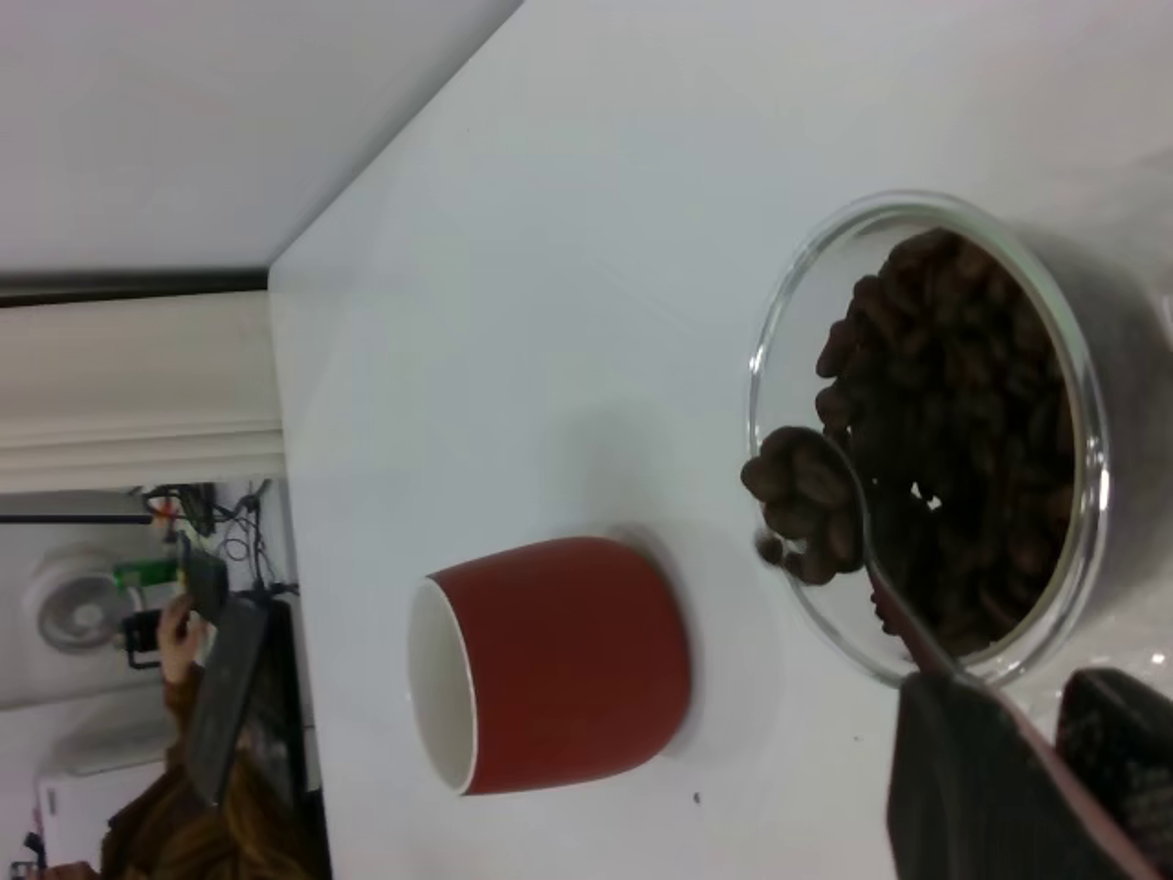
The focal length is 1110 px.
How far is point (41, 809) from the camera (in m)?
2.999
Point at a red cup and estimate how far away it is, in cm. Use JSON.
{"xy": [547, 649], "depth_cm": 38.2}
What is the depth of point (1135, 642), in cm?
24.8
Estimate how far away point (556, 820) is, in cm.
54.6
